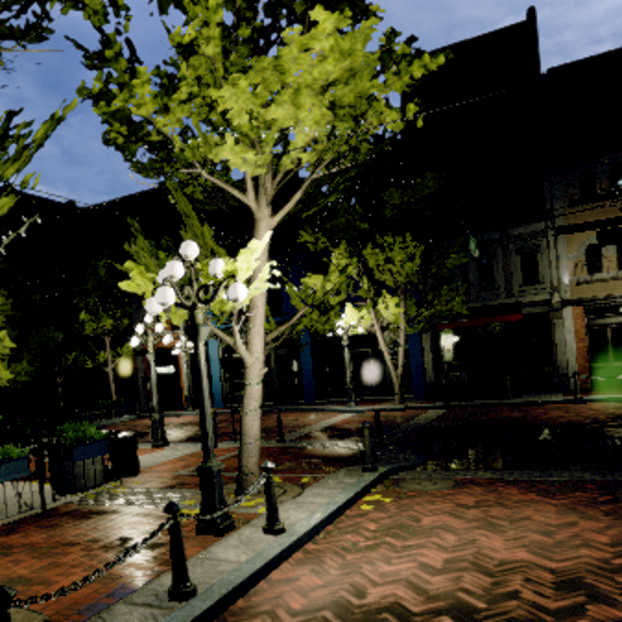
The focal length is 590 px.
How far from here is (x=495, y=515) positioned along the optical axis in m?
7.72

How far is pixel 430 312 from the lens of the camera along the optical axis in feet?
77.2

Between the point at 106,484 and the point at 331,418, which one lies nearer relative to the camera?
the point at 106,484

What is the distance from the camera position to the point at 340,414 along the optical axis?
22306mm

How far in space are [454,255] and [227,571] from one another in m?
18.1

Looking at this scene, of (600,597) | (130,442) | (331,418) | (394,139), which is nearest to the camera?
(600,597)

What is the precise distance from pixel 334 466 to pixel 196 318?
17.2 ft

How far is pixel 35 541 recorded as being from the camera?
7176 millimetres

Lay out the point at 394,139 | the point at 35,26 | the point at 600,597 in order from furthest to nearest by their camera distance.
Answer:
1. the point at 394,139
2. the point at 35,26
3. the point at 600,597

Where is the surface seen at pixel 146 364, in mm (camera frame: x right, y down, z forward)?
(-9206, 3039, 31727)

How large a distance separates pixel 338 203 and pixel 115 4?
15763 millimetres

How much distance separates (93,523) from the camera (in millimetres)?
7988

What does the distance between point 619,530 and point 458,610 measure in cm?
288

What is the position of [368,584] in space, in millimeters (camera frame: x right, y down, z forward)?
(535, 2656, 5600)

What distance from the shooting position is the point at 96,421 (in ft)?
86.8

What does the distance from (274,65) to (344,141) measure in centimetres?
178

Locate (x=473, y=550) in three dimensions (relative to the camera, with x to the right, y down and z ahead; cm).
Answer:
(171, 261, 642)

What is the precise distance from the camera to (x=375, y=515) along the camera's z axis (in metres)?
8.01

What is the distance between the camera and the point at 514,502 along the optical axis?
27.2 feet

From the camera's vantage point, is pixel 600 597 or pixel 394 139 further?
pixel 394 139

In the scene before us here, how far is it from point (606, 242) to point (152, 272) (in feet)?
46.2

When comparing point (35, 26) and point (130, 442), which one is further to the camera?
point (130, 442)

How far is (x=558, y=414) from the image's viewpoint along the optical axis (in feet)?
57.4
